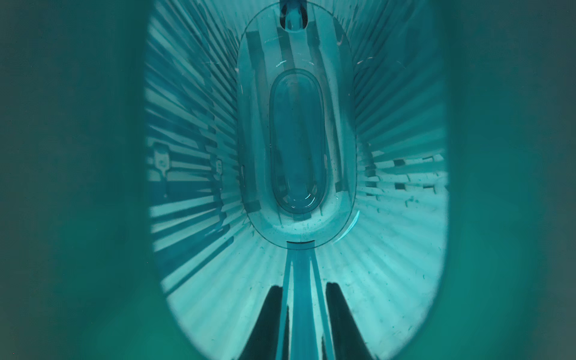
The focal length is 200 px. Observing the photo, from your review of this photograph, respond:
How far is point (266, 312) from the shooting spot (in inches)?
2.82

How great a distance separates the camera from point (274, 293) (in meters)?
0.08

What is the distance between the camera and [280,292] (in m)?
0.08

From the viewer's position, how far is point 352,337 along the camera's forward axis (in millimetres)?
60

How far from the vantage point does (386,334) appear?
110 millimetres

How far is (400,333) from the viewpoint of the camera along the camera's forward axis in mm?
109

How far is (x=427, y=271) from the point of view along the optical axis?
11.8 centimetres

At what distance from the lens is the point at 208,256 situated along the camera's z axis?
12.3 centimetres
